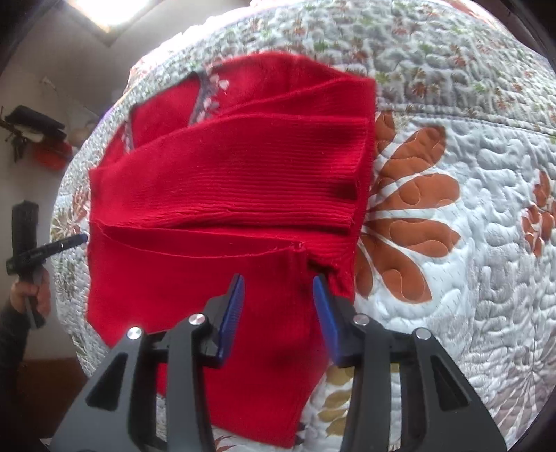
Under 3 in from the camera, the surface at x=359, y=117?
no
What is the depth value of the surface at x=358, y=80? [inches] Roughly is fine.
5 in
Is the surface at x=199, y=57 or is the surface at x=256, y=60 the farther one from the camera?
the surface at x=199, y=57
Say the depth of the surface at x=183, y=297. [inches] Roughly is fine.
7 in
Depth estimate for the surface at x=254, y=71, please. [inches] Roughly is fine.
6 in
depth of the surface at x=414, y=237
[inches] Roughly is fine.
5 in
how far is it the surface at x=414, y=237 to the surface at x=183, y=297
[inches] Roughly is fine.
8 in
